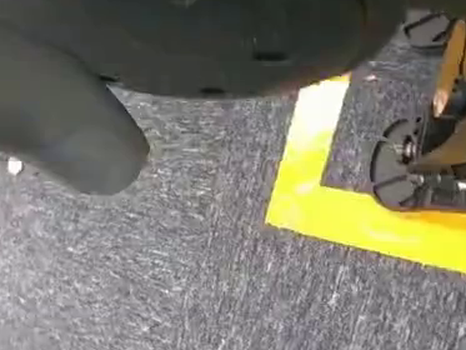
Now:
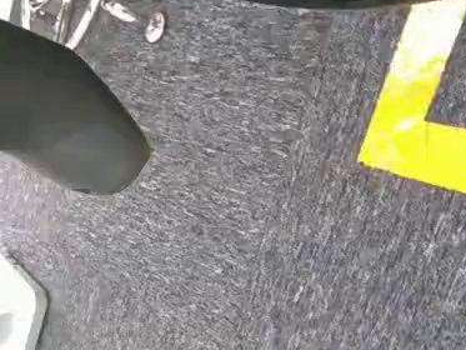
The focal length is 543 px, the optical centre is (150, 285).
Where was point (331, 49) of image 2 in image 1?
[236, 124]
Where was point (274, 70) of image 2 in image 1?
[187, 142]
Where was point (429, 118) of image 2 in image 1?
[323, 183]
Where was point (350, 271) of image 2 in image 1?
[266, 323]
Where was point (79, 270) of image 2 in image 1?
[9, 335]
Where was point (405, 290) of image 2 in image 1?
[315, 337]
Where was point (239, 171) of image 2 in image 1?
[160, 234]
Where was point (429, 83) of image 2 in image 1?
[320, 152]
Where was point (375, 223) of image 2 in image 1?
[285, 277]
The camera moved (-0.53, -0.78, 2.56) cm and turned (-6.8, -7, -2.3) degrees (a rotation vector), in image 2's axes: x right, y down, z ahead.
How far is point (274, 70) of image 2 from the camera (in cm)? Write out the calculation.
Same point in image 1: (187, 142)
Lens distortion: small
Without the rotation = (187, 142) rotated by (6.8, 7, 2.3) degrees = (265, 70)
Shift in x = 265 - 274 = -9 px, too small to triangulate
Depth by eye ≈ 64.5 cm
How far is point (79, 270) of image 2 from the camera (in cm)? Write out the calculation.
Same point in image 1: (9, 335)
Lens distortion: small
Without the rotation = (9, 335) rotated by (6.8, 7, 2.3) degrees = (78, 266)
Shift in y = 266 - 270 = -4 px, too small to triangulate
Depth by eye ≈ 96.2 cm
